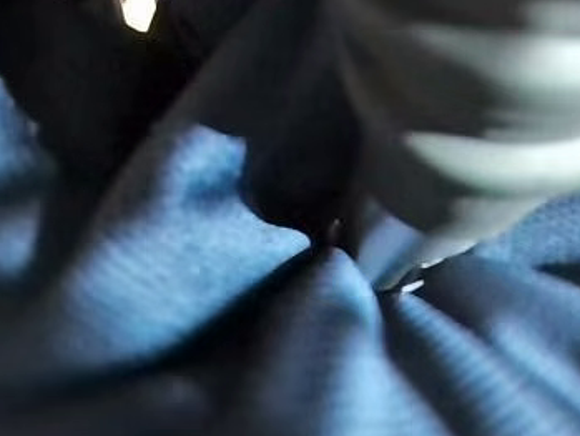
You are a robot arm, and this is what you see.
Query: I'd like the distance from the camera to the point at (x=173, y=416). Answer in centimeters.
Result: 6.2 cm
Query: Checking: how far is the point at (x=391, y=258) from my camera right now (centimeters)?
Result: 7.9 cm
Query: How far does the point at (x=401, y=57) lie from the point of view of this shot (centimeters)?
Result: 6.0 cm
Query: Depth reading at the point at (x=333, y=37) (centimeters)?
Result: 6.6 cm
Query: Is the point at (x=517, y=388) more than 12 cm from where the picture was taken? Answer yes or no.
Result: No
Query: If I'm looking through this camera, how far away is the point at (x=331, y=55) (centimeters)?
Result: 6.8 cm
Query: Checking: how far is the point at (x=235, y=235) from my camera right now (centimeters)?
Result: 6.7 cm
